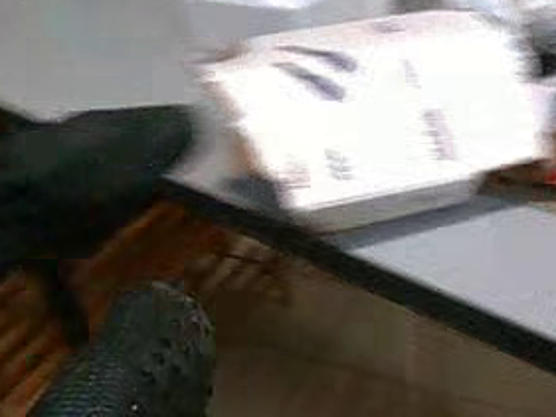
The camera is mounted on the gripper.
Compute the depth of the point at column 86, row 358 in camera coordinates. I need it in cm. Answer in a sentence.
The point at column 86, row 358 appears at a camera distance of 8.0 centimeters.
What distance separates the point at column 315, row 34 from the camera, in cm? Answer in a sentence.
The z-distance from the camera to the point at column 315, row 34 is 33.4 centimeters.
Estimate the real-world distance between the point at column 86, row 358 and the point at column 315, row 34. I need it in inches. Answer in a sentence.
The real-world distance between the point at column 86, row 358 and the point at column 315, row 34 is approximately 10.7 inches.
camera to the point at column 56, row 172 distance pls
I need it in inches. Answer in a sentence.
The estimated depth of the point at column 56, row 172 from the camera is 8.4 inches.
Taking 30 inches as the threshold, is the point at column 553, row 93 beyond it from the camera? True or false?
False
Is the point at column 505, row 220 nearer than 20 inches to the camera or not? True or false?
True
